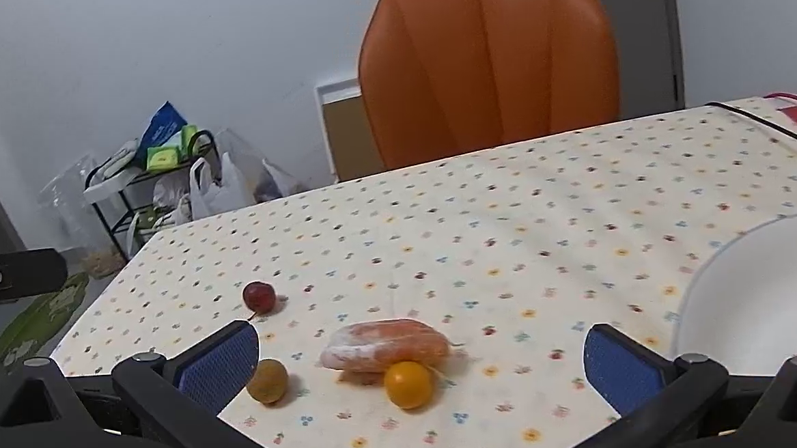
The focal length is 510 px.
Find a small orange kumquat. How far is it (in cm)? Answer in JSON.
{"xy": [408, 384], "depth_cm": 25.1}
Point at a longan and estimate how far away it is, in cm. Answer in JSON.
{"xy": [268, 380], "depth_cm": 27.9}
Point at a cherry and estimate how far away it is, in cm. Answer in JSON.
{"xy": [259, 297], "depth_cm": 36.1}
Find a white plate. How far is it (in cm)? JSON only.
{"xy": [767, 280], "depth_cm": 22.6}
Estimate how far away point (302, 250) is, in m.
0.434
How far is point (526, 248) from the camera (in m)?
0.347
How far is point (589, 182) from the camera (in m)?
0.404
